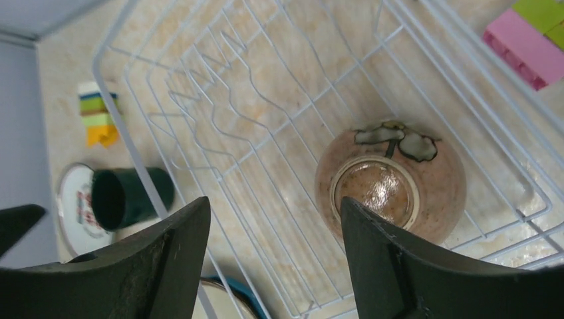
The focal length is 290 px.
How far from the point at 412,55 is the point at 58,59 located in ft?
2.257

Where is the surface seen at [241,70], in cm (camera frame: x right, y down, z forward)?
(-5.4, -12.1, 37.9)

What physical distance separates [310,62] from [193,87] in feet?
0.610

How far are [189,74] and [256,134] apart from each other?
144 mm

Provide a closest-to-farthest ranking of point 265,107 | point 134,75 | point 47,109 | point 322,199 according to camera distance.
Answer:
point 322,199 < point 265,107 < point 134,75 < point 47,109

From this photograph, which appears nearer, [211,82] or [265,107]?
[265,107]

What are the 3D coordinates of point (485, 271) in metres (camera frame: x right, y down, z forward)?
(0.041, 0.022, 0.057)

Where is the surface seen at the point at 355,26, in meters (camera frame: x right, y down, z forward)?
(0.078, -0.144, 0.305)

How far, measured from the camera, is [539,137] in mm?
237

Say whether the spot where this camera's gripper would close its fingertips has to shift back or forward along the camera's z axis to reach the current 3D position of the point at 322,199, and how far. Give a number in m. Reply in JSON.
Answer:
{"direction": "forward", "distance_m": 0.101}

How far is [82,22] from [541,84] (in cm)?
70.7

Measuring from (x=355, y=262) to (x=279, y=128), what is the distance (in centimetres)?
25.4

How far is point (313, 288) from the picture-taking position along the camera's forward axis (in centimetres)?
34.8

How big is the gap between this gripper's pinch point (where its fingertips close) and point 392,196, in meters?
0.104

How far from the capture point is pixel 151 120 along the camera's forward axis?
0.469 m

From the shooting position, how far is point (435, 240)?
0.691 ft

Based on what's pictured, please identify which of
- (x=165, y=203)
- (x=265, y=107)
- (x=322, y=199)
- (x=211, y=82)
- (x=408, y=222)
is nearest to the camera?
(x=408, y=222)

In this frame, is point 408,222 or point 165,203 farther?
point 165,203

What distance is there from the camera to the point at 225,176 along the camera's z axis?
0.403 metres

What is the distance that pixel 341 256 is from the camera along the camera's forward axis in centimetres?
32.8

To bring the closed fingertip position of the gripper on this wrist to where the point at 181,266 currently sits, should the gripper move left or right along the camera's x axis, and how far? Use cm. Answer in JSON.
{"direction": "left", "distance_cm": 3.2}

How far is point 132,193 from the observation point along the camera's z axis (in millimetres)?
382

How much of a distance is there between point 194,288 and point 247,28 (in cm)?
33.7

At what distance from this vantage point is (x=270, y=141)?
0.364 metres

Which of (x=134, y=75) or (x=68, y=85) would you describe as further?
(x=68, y=85)

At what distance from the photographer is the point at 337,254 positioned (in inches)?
12.99

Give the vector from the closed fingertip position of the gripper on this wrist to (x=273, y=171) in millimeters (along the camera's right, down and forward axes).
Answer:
(-7, -7, 216)
